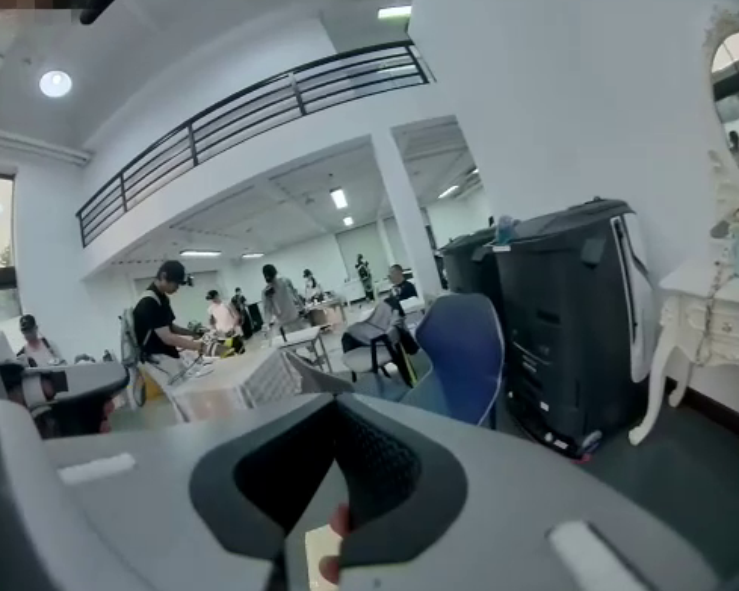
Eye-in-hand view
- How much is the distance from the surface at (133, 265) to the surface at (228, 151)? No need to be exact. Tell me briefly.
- My estimate is 3.7 m.
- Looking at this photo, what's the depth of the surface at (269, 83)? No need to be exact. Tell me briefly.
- 2.0 m or so.
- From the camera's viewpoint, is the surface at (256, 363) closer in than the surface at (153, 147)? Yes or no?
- Yes
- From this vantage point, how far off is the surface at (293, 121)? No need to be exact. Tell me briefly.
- It's about 2.0 m away.
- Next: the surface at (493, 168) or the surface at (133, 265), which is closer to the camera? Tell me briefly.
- It's the surface at (493, 168).
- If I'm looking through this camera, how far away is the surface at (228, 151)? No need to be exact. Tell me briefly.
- Maybe 2.0 m.
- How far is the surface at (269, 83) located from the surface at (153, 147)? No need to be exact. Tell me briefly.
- Approximately 1.9 m.
